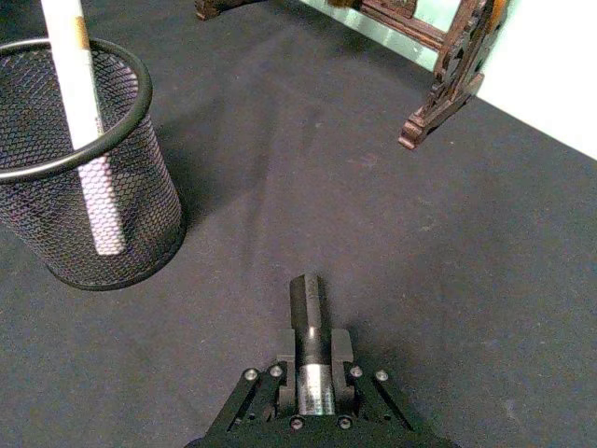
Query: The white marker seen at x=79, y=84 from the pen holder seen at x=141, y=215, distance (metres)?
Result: ~0.063 m.
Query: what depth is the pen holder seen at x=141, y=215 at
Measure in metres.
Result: ~0.175 m.
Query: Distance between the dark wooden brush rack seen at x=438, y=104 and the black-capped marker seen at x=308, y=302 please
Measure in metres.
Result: ~0.190 m.
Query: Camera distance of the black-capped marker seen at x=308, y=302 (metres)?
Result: ~0.163 m.
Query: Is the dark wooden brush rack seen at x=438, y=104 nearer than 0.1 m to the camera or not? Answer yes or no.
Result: No.
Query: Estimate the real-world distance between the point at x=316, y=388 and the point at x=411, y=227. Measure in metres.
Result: ~0.130 m.
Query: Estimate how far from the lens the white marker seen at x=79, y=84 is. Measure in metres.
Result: ~0.161 m.
